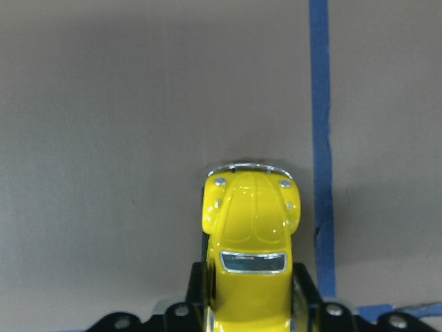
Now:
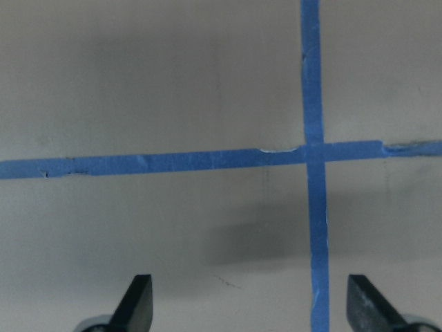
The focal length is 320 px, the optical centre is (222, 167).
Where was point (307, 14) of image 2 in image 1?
[320, 189]
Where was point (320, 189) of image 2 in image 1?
out of view
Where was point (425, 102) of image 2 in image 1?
[431, 264]
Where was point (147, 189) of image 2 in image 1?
out of view
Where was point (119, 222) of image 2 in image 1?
out of view
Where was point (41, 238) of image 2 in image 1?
out of view
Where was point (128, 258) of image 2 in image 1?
out of view
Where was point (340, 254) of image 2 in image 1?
out of view
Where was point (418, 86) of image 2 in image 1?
[426, 250]
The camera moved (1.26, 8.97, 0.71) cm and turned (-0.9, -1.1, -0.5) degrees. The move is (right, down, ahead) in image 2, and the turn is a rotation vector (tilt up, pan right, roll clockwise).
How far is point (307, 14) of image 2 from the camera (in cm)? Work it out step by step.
In image 1: (320, 189)
Lens distortion: small
Corrected for the turn = (320, 189) rotated by (0.9, 1.1, 0.5) degrees = (326, 185)
Shift in y = 185 - 14 = 171 px
Pixels from centre = 185 - 167 = 18 px
Depth = (focal length * move down - pixels from centre * move ahead) / shift = (320 * 8.97 - 18 * 0.71) / 171 = (2870.4 - 12.78) / 171 = 2857.62 / 171 = 16.7 cm
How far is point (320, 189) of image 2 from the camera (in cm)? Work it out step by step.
In image 1: out of view, so can't triangulate
Depth by eye ~ 17.7 cm
